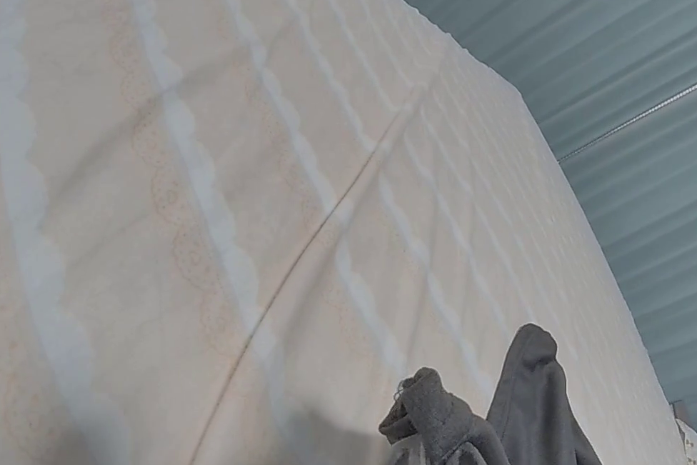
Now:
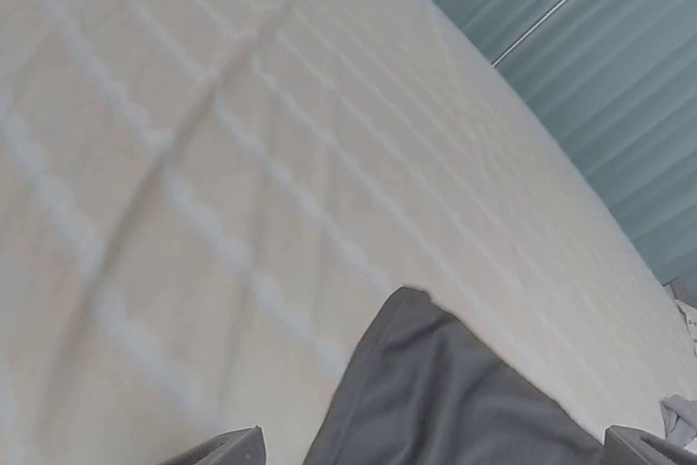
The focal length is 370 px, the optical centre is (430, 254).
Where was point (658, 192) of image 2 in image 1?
[678, 313]
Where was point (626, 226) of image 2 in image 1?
[642, 340]
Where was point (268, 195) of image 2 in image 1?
[437, 218]
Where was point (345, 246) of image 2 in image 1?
[479, 276]
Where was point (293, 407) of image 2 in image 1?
[447, 385]
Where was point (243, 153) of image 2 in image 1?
[421, 179]
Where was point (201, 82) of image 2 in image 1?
[394, 111]
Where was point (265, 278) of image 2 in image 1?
[435, 279]
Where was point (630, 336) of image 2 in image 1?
[641, 432]
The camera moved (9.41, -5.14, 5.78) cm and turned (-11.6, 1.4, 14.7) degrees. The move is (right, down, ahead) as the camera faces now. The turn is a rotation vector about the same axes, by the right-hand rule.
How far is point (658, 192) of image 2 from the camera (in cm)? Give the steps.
In image 1: (678, 313)
Lens distortion: too large to triangulate
Estimated depth: about 140.8 cm
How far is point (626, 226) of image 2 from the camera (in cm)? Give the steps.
In image 1: (642, 340)
Lens distortion: too large to triangulate
Estimated depth: about 152.8 cm
